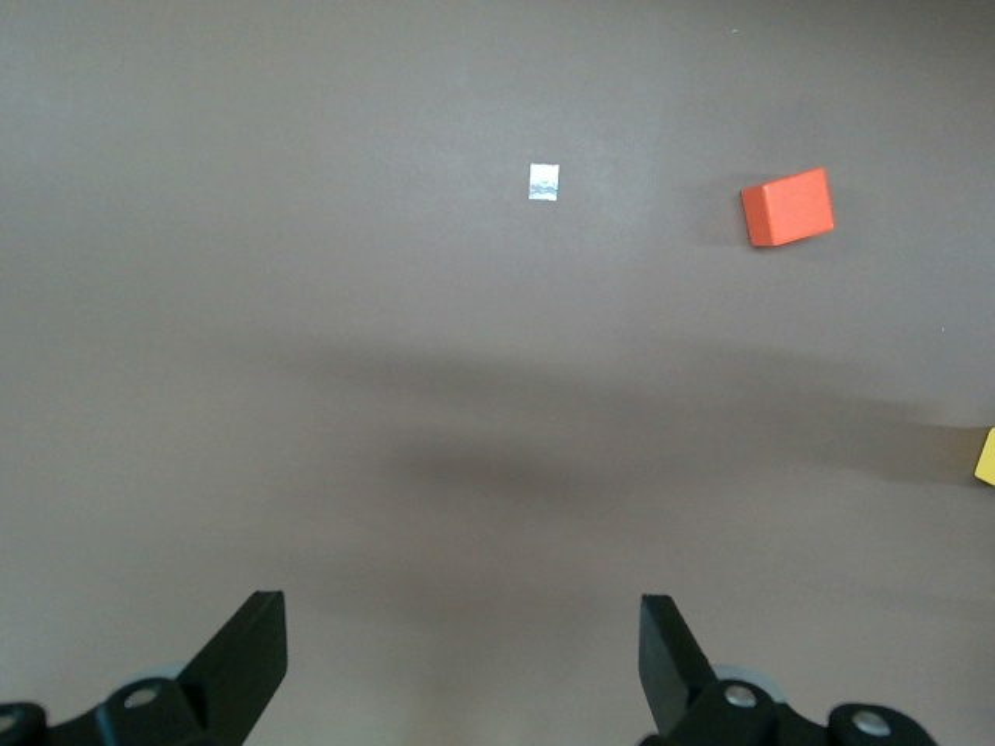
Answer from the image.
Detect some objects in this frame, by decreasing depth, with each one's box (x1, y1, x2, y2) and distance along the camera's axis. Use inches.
1. white square sticker: [529, 163, 560, 200], 20.1 in
2. orange block: [740, 168, 835, 247], 18.3 in

